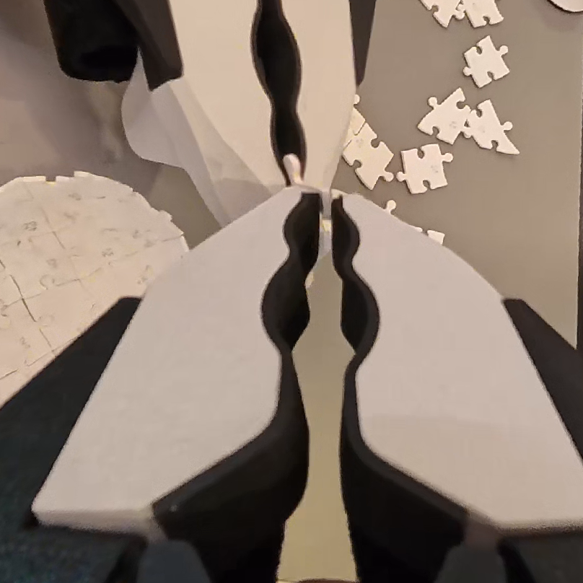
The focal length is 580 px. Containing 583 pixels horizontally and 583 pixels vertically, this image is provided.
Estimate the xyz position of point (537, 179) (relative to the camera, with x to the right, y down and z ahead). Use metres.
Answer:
(0.167, -0.076, 0.374)

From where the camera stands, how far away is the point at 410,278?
0.098 meters

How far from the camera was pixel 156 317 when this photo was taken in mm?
92

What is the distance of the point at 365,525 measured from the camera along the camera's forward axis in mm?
78

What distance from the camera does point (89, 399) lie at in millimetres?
79

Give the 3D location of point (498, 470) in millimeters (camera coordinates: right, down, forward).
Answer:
(25, 21, 69)

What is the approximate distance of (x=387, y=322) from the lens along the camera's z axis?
0.090 metres

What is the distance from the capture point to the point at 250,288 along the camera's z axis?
0.318ft

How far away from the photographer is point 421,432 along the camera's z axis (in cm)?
7.3

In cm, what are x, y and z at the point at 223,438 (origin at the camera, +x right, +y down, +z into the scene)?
(-0.8, 1.8, 7.4)

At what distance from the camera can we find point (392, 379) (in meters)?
0.080

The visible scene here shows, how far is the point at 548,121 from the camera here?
1.250 feet
